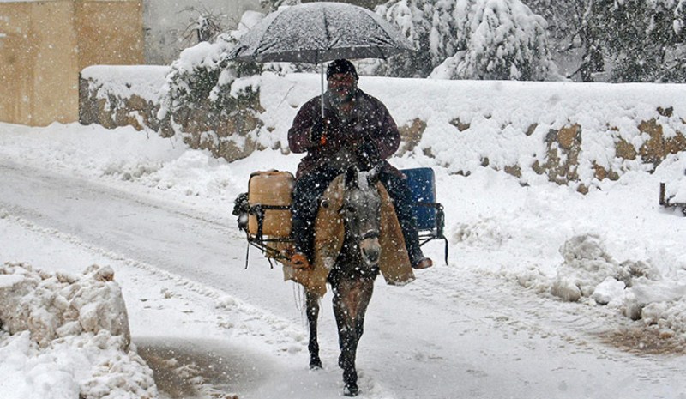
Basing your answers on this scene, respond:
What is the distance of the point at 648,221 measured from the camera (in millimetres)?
18859

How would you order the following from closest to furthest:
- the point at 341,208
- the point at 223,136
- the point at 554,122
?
the point at 341,208 < the point at 554,122 < the point at 223,136

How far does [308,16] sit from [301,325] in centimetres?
265

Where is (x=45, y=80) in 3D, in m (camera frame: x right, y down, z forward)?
(-7.90, -3.16, 44.91)

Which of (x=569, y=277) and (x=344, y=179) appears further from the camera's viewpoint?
(x=569, y=277)

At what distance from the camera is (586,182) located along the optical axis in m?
21.2

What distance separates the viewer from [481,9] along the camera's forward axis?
97.3 ft

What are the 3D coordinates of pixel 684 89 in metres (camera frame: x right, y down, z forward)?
(4.00, -1.28, 19.83)

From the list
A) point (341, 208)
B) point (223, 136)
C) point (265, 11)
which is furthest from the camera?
point (265, 11)

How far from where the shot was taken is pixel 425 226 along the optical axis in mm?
12461

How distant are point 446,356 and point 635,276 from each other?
3336 mm

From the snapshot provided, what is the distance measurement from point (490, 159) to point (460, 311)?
849 cm

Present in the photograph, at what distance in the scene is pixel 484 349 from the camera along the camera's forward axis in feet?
43.4

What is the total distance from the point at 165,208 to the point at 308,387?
13720 mm

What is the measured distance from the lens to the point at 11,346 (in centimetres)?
1106

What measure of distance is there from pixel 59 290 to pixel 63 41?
32.0m

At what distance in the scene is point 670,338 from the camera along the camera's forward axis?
1333 cm

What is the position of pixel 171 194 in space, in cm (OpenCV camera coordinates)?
(-276, -8, 2737)

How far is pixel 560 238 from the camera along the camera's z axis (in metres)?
18.5

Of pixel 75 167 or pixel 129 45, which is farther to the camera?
pixel 129 45

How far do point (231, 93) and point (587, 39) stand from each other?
22.1 feet

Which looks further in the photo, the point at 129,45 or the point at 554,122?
the point at 129,45

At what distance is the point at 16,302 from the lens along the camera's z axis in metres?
11.9
